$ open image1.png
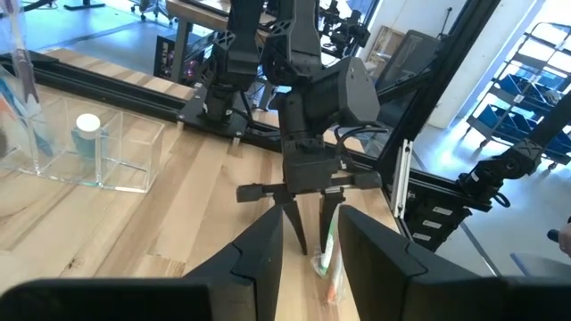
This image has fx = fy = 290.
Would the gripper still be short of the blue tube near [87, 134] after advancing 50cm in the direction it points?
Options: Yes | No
No
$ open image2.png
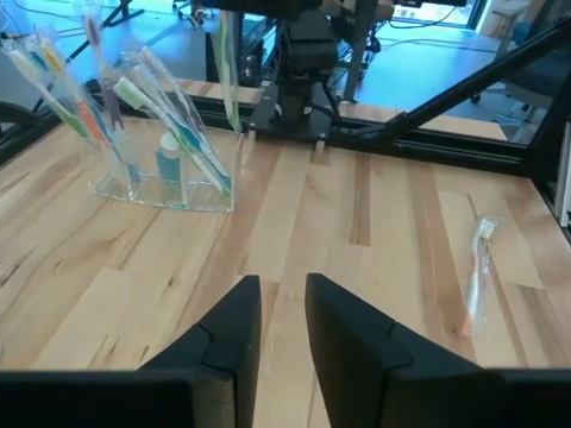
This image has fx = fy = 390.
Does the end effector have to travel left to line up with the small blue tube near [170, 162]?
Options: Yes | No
Yes
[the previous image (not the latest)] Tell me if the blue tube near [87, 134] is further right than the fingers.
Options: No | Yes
No
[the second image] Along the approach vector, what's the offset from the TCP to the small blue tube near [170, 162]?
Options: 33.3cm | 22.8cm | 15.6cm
33.3cm
